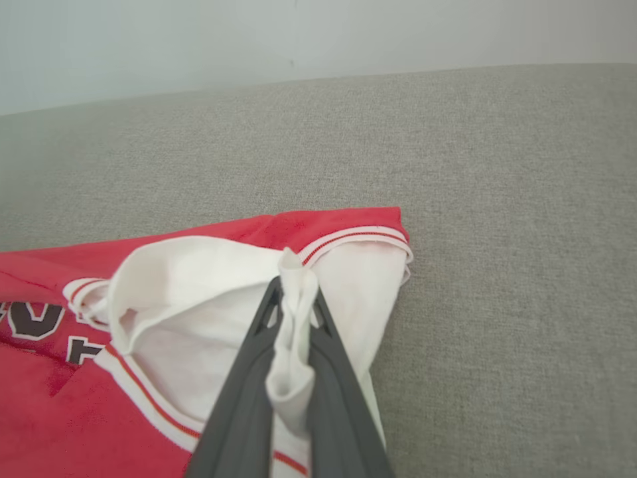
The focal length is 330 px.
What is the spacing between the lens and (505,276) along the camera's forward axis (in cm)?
17.8

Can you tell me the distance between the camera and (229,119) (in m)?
0.295

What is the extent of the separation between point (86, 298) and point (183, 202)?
9.8 centimetres

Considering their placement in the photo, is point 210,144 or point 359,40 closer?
point 210,144

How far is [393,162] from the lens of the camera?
23.2 cm

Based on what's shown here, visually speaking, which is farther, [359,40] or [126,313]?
[359,40]

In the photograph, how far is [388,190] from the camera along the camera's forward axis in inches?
8.56

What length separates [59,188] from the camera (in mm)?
272

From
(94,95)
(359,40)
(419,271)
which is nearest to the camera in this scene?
(419,271)

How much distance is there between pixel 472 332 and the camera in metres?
0.164

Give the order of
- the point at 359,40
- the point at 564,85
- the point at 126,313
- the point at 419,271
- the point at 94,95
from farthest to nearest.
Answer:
the point at 94,95
the point at 359,40
the point at 564,85
the point at 419,271
the point at 126,313

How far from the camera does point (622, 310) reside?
16.6cm

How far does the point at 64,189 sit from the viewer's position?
0.271 metres

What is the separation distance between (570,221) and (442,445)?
14.6cm

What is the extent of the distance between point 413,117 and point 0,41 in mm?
831

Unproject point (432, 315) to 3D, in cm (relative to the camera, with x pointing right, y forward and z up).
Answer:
(5.8, 17.0, -3.9)

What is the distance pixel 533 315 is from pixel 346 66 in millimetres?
505

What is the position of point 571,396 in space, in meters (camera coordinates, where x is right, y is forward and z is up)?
(0.111, 0.147, -0.069)

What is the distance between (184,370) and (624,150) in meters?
0.304

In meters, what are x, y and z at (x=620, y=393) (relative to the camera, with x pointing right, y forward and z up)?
(0.133, 0.146, -0.068)

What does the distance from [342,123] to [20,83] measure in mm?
828

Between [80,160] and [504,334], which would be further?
[80,160]

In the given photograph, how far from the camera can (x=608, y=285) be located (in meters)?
0.173
